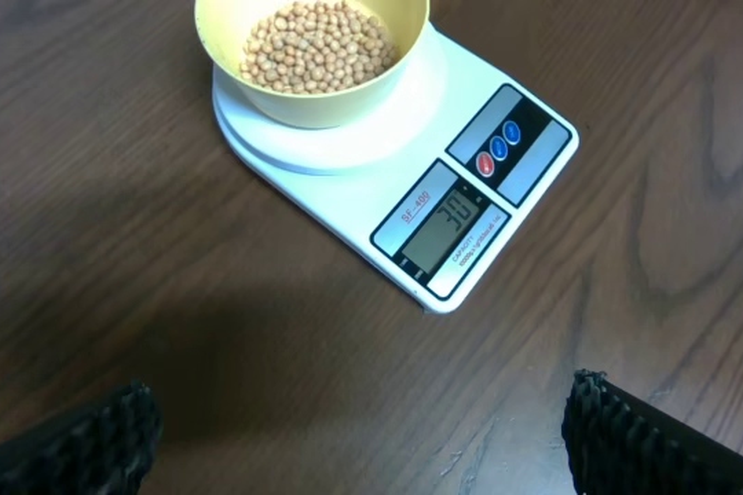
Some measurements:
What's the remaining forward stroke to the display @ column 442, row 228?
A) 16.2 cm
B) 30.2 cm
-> A
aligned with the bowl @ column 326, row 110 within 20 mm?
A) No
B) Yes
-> A
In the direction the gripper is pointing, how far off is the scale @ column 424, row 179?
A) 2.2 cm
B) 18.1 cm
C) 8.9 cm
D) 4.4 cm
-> B
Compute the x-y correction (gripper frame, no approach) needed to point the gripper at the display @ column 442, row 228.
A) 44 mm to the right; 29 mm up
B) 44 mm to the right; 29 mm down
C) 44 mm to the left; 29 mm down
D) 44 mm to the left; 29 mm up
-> B
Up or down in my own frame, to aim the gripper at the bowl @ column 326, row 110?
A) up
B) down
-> A
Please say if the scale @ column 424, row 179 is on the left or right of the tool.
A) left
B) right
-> B
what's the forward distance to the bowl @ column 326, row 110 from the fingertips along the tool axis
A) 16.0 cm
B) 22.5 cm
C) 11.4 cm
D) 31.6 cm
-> A
